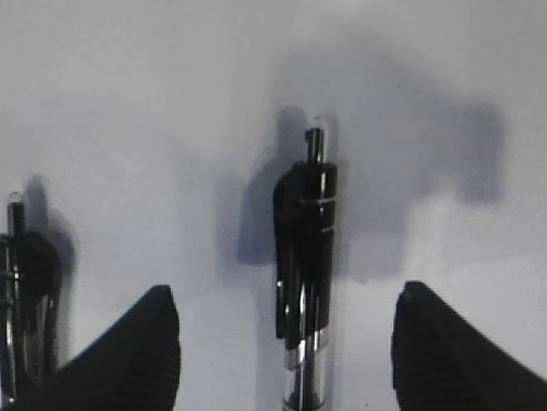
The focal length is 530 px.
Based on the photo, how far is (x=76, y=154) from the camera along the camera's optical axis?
0.467 feet

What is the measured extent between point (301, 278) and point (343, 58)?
57 mm

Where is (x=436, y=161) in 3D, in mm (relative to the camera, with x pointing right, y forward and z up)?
(42, 136, 11)

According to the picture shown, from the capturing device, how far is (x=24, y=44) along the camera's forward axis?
0.136 metres

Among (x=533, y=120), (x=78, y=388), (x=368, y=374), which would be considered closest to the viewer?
(x=78, y=388)

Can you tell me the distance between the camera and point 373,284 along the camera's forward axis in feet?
0.479

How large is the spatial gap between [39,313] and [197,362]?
4.5cm

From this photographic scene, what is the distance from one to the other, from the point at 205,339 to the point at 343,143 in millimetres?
68

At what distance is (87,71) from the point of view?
0.136 meters

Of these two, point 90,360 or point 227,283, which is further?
point 227,283

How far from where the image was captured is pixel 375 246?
0.143 meters

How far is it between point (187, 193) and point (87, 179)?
0.089 ft

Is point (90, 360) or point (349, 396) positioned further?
point (349, 396)

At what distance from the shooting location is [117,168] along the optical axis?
142 millimetres

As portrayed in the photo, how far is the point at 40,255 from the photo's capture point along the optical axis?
14.3cm

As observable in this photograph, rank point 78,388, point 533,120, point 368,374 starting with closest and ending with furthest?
point 78,388 < point 533,120 < point 368,374

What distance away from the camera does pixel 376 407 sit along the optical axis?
15.6cm

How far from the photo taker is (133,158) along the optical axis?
14.1 centimetres

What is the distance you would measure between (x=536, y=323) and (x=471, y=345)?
0.232 feet

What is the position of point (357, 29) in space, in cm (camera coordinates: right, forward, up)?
(2.1, 12.9, 4.3)

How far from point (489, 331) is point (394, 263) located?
3.3 centimetres

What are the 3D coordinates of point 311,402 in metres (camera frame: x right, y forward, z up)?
(0.010, 0.146, -0.053)

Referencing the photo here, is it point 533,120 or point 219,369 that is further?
point 219,369
